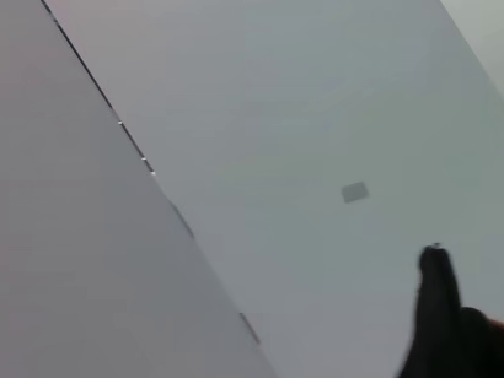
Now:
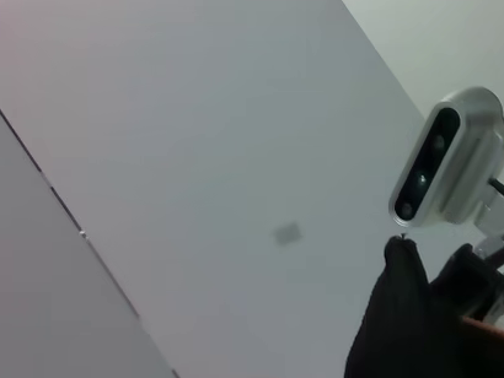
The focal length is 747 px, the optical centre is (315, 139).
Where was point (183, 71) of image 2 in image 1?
[259, 31]
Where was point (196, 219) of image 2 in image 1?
[267, 174]
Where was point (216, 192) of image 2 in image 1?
[288, 149]
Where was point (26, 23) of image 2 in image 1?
out of view
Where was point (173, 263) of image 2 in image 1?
[245, 215]
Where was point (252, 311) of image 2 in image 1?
[319, 263]
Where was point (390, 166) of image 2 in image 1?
[459, 130]
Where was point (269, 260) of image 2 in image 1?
[337, 216]
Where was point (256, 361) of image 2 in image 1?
[322, 310]
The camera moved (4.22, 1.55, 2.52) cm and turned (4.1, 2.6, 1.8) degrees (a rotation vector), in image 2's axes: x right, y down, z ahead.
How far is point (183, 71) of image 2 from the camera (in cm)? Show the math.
Match in image 1: (259, 31)
Lens distortion: small
Corrected for the turn = (259, 31) rotated by (-4.1, -2.6, -1.8) degrees = (223, 87)
Disparity in x = 223 − 183 = 40 px
Pixels from centre = 223 − 315 = -92 px
Depth = (focal length × move right − pixels from centre × move ahead) / disparity = (747 × 4.22 − (-92) × 2.52) / 40 = (3152.34 − (-231.84)) / 40 = 3384.18 / 40 = 84.6 cm
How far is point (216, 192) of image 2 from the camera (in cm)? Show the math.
Match in image 1: (288, 149)
Lens distortion: small
Corrected for the turn = (288, 149) rotated by (-4.1, -2.6, -1.8) degrees = (255, 204)
Disparity in x = 255 − 216 = 39 px
Pixels from centre = 255 − 315 = -60 px
Depth = (focal length × move right − pixels from centre × move ahead) / disparity = (747 × 4.22 − (-60) × 2.52) / 39 = (3152.34 − (-151.2)) / 39 = 3303.54 / 39 = 84.7 cm
